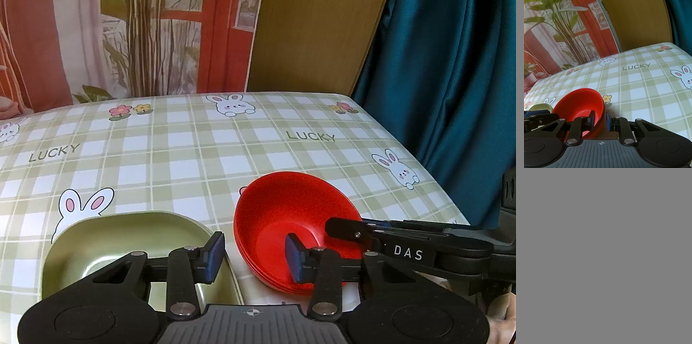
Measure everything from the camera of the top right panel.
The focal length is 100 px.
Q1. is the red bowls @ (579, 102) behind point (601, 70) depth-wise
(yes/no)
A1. No

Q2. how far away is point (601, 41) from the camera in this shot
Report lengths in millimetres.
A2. Approximately 447mm

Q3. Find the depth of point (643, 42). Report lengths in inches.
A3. Approximately 17.6in

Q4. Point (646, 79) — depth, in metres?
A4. Approximately 0.243m

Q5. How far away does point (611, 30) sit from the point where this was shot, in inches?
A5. Approximately 16.0in

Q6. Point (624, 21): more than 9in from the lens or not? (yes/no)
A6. Yes

